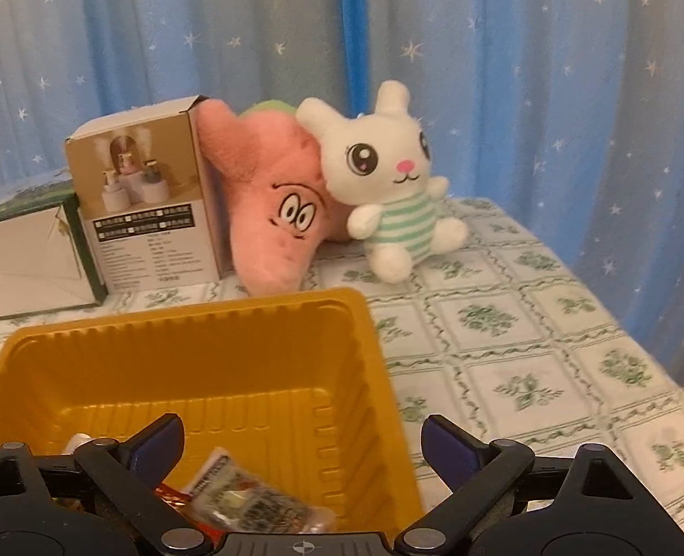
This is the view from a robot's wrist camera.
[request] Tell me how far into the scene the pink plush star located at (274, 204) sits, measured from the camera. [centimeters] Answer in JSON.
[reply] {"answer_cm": 39.2}
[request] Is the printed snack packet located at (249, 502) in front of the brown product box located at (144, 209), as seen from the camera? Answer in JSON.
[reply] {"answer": true}
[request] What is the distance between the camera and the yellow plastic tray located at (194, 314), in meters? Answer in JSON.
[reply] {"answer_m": 0.253}
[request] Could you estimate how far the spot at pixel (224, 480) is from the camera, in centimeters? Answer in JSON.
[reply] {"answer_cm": 20.2}
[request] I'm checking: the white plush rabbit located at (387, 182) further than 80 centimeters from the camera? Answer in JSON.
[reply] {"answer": false}
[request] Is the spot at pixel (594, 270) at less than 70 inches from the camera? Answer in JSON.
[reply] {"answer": true}
